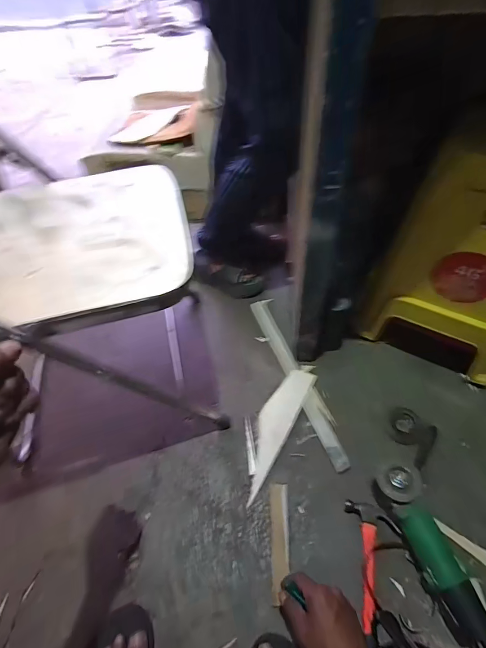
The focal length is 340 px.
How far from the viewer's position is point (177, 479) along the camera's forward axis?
702 millimetres

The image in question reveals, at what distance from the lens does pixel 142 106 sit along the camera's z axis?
175.9 centimetres

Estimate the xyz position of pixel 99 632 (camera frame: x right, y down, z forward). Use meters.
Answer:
(-0.239, 0.512, 0.557)

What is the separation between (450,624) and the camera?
557mm

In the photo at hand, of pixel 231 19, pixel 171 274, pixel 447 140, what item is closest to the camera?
pixel 171 274

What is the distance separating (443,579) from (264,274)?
0.77 meters

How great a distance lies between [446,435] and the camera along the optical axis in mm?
734

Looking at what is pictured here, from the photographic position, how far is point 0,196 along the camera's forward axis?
641 mm

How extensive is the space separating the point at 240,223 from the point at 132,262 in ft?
1.74

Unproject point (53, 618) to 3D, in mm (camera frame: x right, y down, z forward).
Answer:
(-321, 498, 567)

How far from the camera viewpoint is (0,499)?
678 millimetres

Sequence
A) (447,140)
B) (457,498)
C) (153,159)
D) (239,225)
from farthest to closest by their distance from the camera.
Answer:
(153,159)
(239,225)
(457,498)
(447,140)

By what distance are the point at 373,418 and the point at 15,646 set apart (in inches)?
30.76

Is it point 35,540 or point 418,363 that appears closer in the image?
point 35,540

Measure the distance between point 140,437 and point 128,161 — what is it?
1.08 meters

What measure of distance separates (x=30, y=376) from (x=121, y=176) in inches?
21.46

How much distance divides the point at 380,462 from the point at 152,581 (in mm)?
515

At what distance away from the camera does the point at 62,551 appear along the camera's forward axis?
632 mm

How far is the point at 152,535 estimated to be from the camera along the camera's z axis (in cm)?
64.8

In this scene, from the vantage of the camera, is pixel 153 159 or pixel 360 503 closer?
pixel 360 503

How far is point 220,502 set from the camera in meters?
0.68

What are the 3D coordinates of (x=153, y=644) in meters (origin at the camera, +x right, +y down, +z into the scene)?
(-0.146, 0.526, 0.551)

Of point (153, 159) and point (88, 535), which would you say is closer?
point (88, 535)
